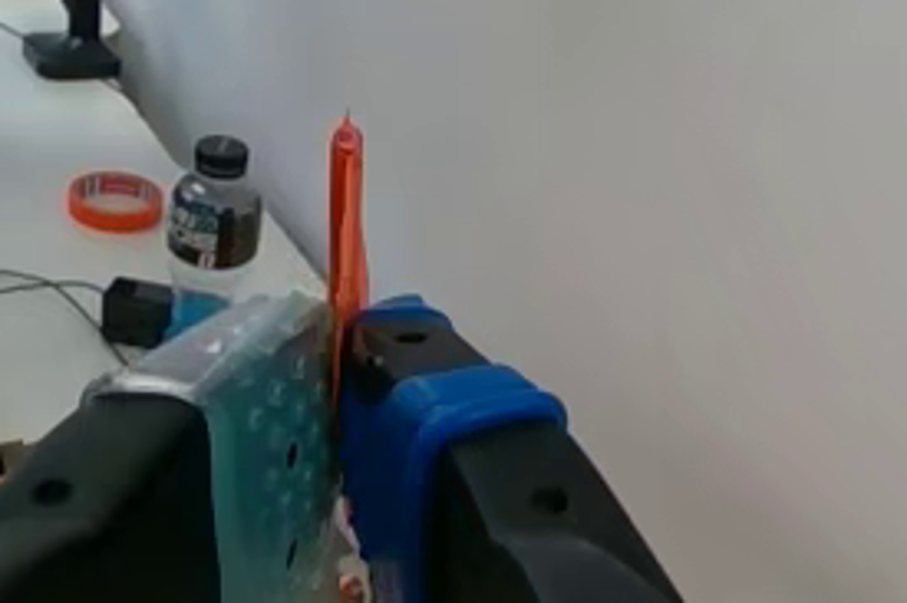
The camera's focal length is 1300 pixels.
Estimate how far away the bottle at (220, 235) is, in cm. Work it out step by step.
Actual size ~ 6.6 cm
Edge pixels: (169, 235), (258, 235)
Apparent size = 258 - 169 = 89 px
Distance = focal length * actual size / apparent size = 1300 * 6.6 / 89 = 96.4 cm
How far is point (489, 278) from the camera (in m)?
1.04
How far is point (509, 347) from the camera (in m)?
1.03
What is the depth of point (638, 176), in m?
0.88
